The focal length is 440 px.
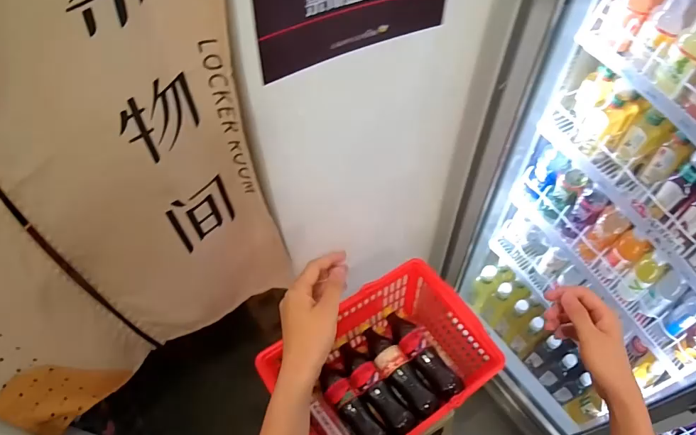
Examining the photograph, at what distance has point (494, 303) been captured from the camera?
1.367m

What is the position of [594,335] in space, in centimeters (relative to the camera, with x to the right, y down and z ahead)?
(25.0, 12.0, 38.6)

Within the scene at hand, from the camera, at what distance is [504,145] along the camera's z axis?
82.7 cm

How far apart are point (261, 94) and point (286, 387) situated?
377 millimetres

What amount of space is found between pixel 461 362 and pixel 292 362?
1.913 ft

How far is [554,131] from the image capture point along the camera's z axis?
916mm

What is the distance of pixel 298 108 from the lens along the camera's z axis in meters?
0.634

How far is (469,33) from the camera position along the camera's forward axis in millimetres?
705

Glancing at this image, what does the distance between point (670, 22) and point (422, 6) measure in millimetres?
451

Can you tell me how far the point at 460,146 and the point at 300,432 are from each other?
2.322 feet

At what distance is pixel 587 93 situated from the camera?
2.768 ft

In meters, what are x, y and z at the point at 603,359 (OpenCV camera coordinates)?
(0.256, 0.144, 0.374)

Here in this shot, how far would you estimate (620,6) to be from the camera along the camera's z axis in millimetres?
640

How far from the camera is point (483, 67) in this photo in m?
0.758

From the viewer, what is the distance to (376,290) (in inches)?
33.93

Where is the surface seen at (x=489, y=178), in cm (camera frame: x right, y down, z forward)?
(29.9, -8.8, 90.2)
